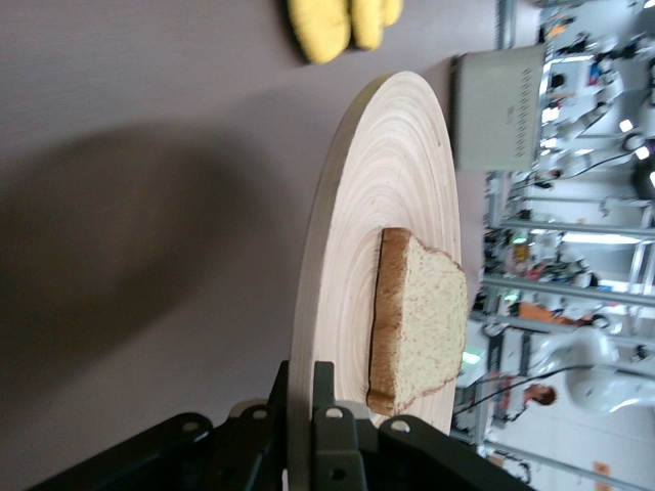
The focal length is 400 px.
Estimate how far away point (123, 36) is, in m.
0.197
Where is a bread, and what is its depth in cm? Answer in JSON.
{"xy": [422, 306], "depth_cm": 24.6}
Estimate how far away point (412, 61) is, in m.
0.599
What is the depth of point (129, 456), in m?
0.100
